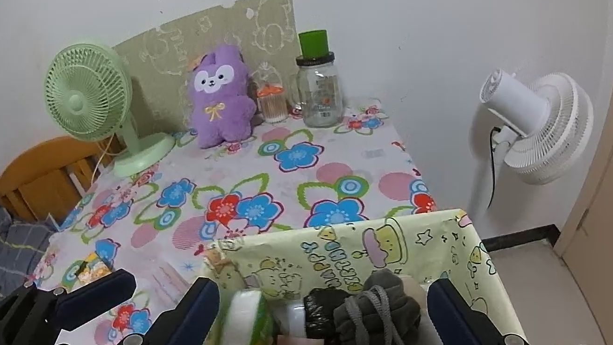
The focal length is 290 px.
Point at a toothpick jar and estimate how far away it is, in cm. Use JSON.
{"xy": [272, 103], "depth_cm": 57.2}
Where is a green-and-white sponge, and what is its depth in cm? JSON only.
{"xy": [243, 327], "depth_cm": 17.0}
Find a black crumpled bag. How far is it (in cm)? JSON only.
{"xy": [325, 309], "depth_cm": 20.2}
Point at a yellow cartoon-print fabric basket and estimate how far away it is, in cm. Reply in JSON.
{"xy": [325, 257], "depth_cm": 21.1}
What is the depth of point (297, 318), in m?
0.237
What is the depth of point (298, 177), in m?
0.428
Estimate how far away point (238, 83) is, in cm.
53.2
